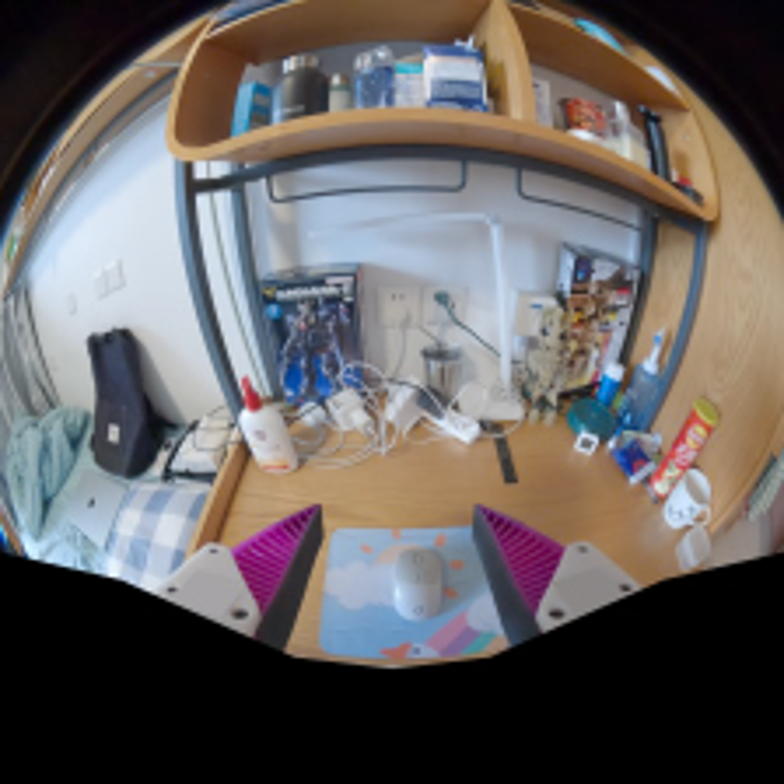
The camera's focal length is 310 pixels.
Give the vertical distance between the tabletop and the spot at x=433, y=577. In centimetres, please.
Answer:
It's 4 centimetres up.
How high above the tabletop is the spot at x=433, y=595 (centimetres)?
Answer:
Its height is 4 centimetres.
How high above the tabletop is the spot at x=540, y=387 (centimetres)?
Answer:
It's 8 centimetres up.
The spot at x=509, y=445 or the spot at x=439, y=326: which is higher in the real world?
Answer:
The spot at x=439, y=326 is higher.
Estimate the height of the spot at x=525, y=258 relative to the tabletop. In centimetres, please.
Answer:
Its height is 32 centimetres.
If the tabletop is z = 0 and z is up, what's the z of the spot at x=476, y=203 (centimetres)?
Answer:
Its height is 43 centimetres.
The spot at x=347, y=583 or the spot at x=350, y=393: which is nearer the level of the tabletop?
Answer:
It's the spot at x=347, y=583.
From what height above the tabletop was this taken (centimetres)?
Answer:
The camera is at 44 centimetres.
